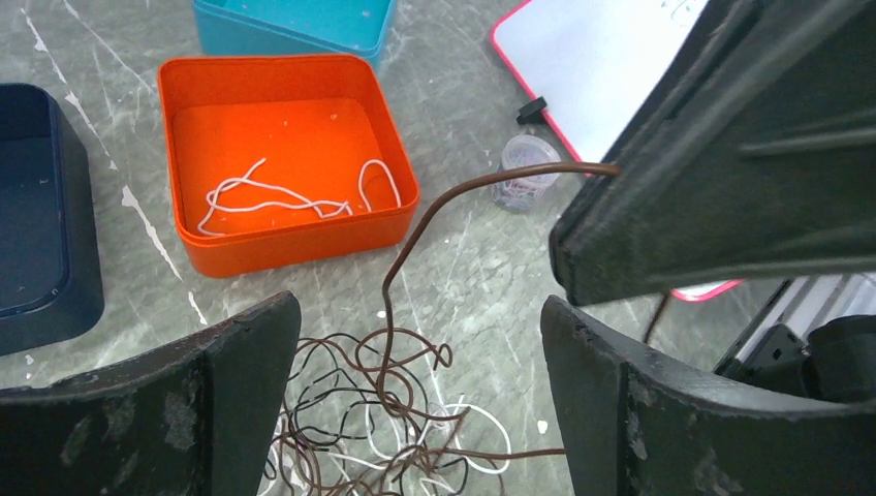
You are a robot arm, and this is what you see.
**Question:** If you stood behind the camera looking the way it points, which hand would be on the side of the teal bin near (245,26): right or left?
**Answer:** left

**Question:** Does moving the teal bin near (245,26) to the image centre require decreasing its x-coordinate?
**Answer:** no

